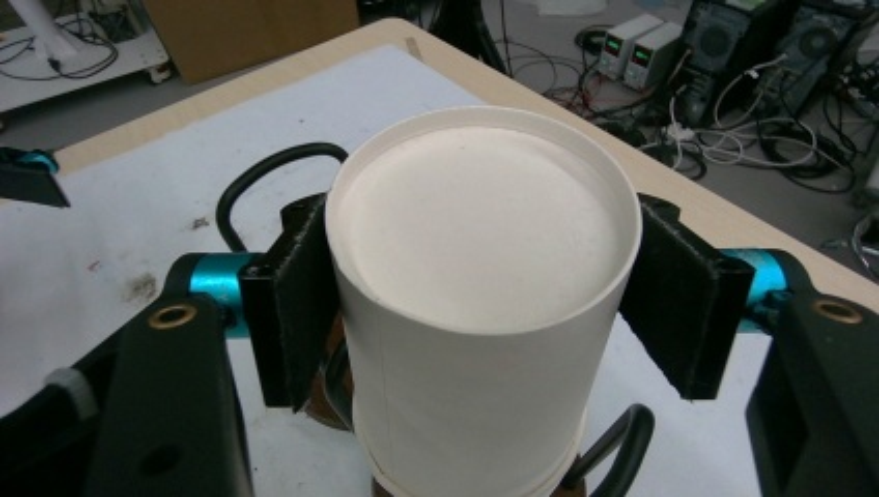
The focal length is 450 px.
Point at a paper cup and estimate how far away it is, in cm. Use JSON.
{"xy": [484, 212], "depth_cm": 9.3}
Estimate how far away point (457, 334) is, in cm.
7.2
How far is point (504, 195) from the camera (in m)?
0.096
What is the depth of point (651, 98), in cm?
148.8
